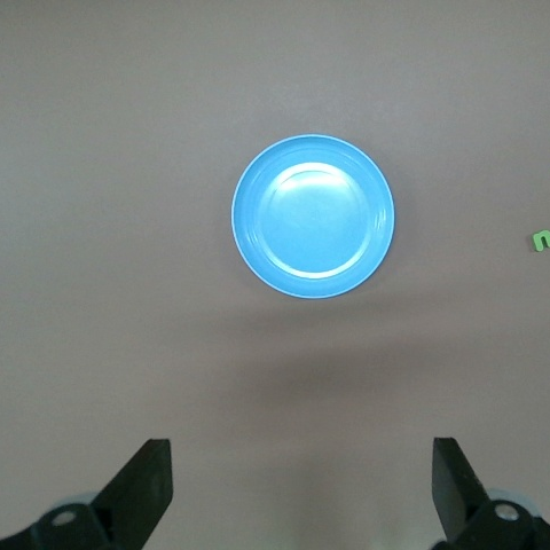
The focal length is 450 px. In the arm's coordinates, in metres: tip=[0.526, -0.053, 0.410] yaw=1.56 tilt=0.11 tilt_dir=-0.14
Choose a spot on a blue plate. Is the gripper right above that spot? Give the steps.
Blue plate: at (313, 205)
Going straight down, the gripper lands at: (328, 264)
Gap right in the image ≈ -0.017 m
Gap up in the image ≈ 0.075 m
Image right, in the arm's axes = (cos(yaw), sin(yaw)) = (cos(1.56), sin(1.56)) = (0.011, 1.000)
Image up, in the arm's axes = (-sin(yaw), cos(yaw)) = (-1.000, 0.011)
Move = gap right · image right + gap up · image up = -0.017 · (0.011, 1.000) + 0.075 · (-1.000, 0.011) = (-0.075, -0.016) m
Target = tip + move = (0.526, -0.053) + (-0.075, -0.016) = (0.451, -0.069) m
Length of the move = √((-0.075)² + (-0.016)²) = 0.077 m
Lined up (within 0.02 m)? 0.077 ≥ 0.02, so no
